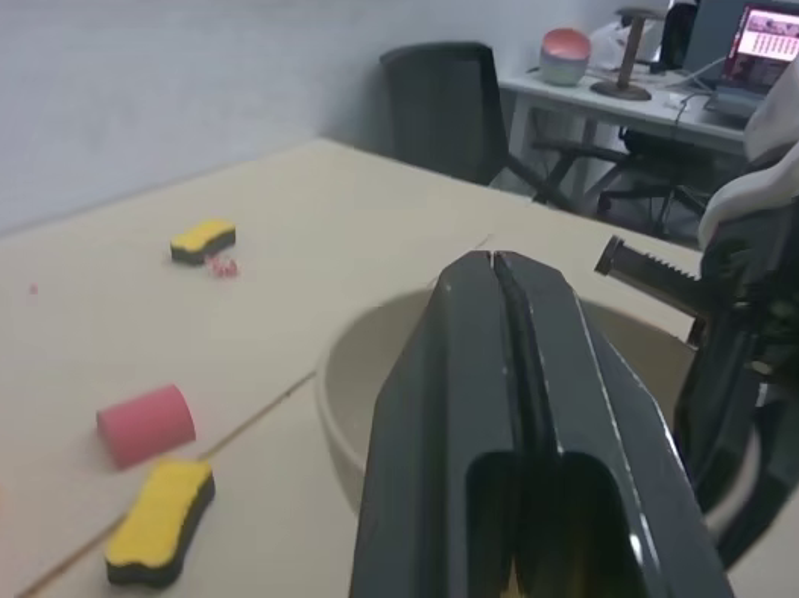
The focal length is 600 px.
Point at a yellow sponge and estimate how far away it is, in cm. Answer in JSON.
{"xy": [149, 544], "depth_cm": 31.0}
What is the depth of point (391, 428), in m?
0.06
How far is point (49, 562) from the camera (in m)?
0.31
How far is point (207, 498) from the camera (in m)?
0.35
